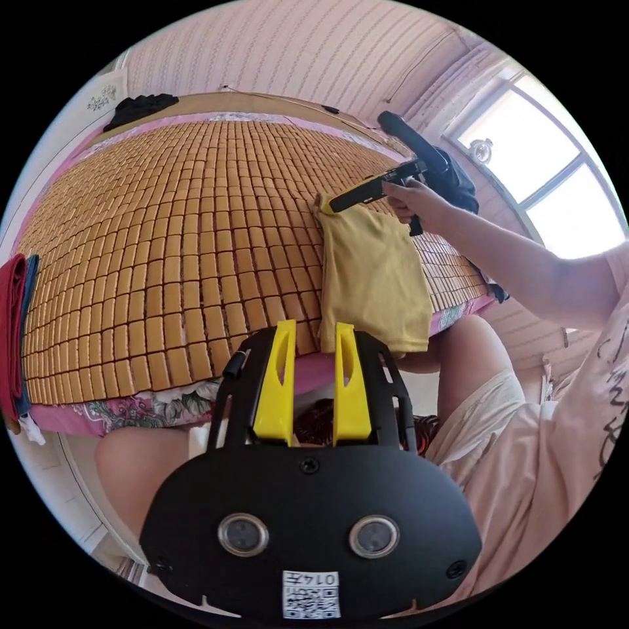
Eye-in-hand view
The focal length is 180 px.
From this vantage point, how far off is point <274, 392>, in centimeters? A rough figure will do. 7
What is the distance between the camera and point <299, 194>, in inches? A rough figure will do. 12
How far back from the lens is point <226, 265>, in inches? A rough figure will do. 8
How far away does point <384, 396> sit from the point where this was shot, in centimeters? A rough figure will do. 7
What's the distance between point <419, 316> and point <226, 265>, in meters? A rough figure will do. 0.33
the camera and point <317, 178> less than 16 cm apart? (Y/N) N
